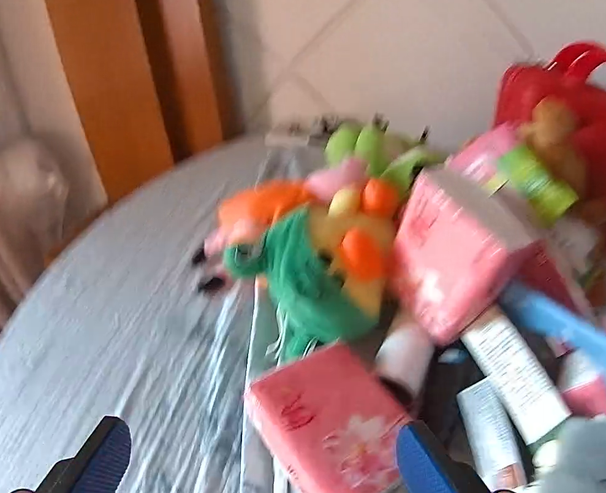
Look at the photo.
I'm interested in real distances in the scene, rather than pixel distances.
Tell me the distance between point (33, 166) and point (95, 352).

~0.935 metres.

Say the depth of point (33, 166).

~0.943 metres.

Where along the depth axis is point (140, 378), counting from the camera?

~0.331 metres.

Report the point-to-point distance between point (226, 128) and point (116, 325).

~0.558 metres.

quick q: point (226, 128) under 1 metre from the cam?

Yes.

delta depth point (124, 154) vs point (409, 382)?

~0.570 metres.

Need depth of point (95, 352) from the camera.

~0.357 metres.

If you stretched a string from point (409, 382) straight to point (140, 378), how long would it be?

~0.258 metres.

